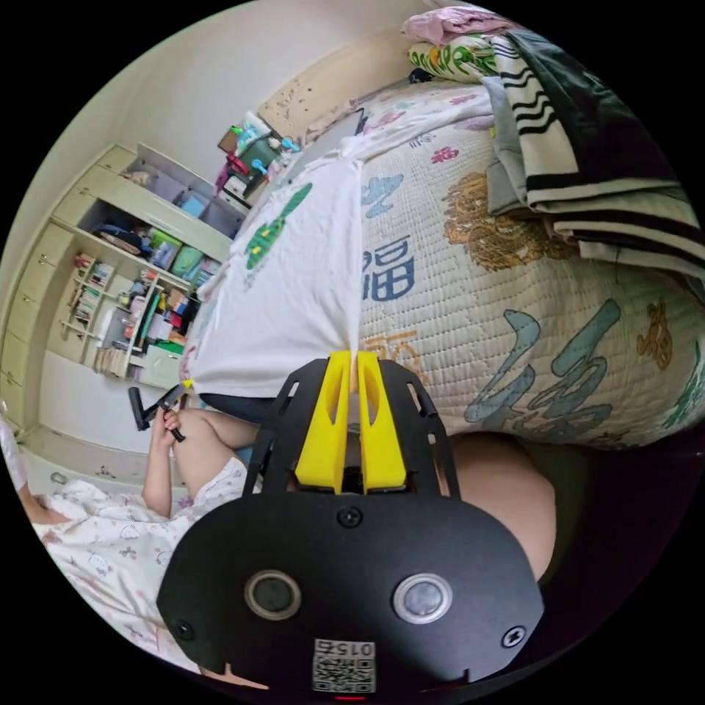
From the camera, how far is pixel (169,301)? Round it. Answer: Somewhere near 429 centimetres.
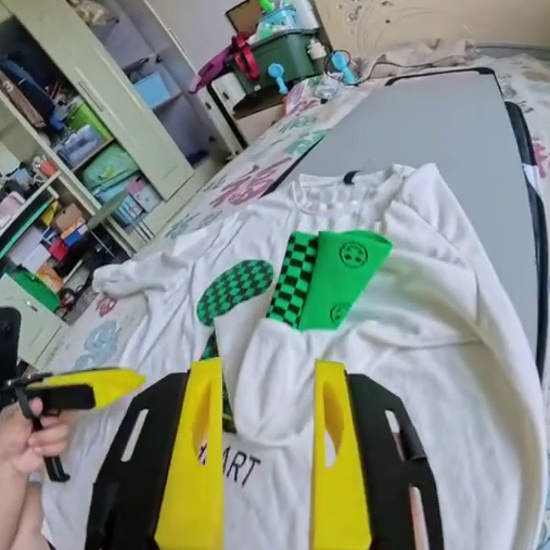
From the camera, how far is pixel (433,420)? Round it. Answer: Somewhere near 43 centimetres.
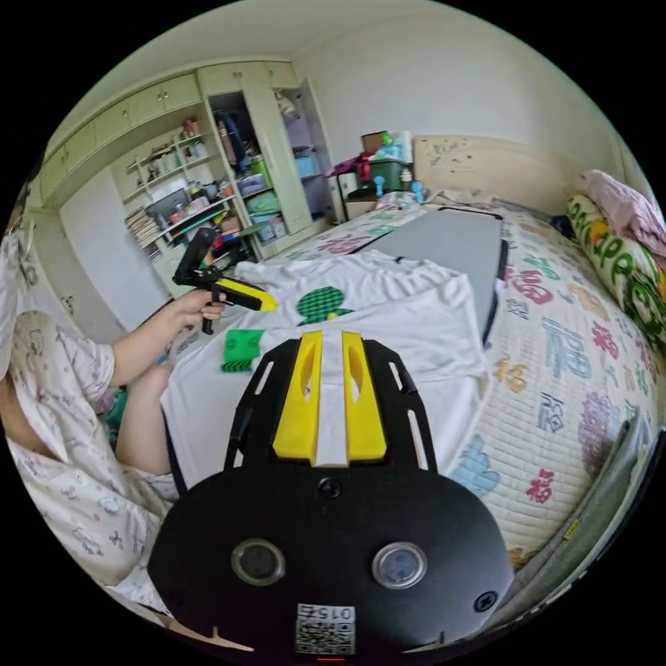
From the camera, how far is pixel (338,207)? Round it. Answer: Somewhere near 452 centimetres.
